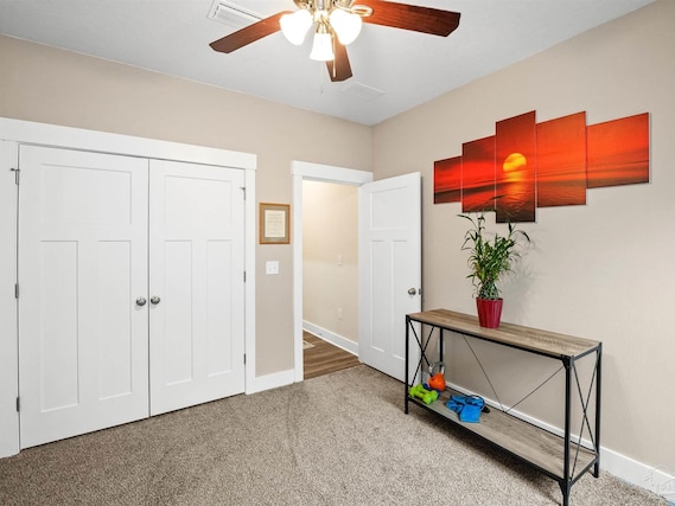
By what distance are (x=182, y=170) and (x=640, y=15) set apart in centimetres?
307

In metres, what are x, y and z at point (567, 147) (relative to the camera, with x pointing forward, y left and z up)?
(2.22, -1.46, 0.67)

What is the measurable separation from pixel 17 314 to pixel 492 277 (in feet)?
10.2

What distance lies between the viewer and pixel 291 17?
4.41 ft

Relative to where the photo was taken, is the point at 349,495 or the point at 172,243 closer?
the point at 349,495

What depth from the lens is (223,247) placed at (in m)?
2.91

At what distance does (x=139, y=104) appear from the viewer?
2.55 meters

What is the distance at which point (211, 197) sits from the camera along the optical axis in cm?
285

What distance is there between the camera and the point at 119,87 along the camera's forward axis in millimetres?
2469

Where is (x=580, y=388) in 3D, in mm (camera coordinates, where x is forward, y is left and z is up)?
(2169, -1512, -842)

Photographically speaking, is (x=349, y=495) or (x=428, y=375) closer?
(x=349, y=495)

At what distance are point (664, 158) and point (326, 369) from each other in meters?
3.13

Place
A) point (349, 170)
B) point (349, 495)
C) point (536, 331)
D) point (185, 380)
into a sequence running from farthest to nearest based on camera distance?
point (349, 170) > point (185, 380) > point (536, 331) > point (349, 495)

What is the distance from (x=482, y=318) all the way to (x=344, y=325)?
7.41ft

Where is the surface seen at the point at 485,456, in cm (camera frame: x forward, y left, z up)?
(219, -94, -129)

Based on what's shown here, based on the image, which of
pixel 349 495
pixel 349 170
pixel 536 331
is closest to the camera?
pixel 349 495

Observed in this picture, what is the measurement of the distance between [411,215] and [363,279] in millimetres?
937

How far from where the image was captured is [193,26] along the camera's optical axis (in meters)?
2.06

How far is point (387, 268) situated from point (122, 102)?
261 centimetres

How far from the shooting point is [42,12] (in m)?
1.92

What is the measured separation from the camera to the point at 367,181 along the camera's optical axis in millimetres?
3749

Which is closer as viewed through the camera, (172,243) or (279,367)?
(172,243)

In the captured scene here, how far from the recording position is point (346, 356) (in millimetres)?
4089
